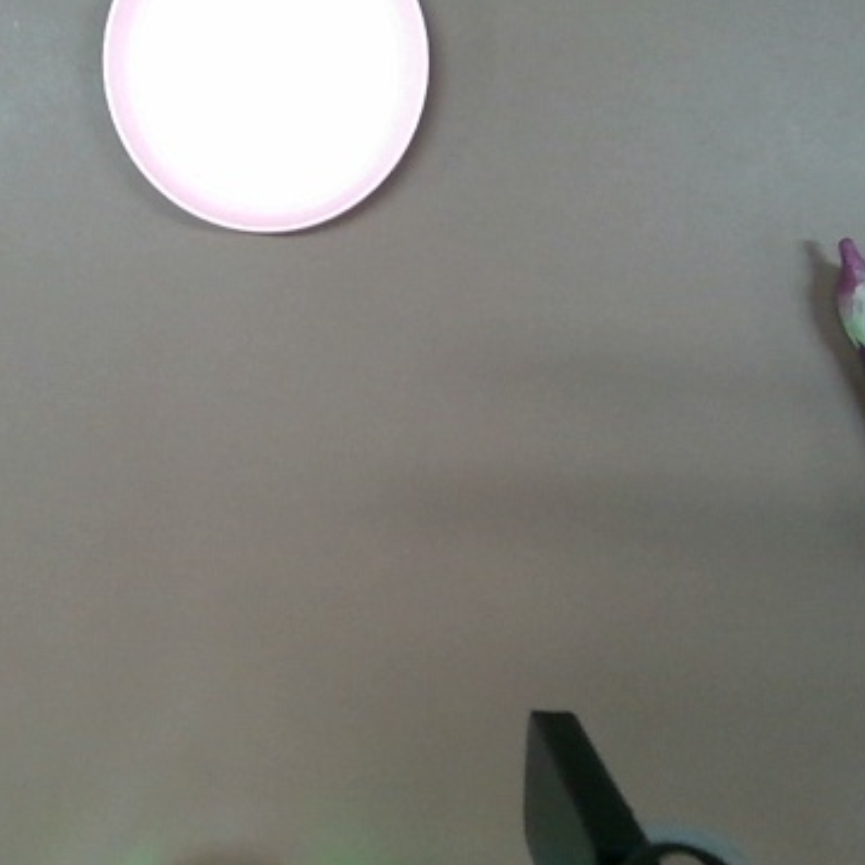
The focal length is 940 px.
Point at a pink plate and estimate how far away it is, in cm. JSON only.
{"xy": [268, 61], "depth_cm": 58.2}
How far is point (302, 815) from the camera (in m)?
0.711
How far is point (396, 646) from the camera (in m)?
0.677
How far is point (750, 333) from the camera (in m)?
0.621
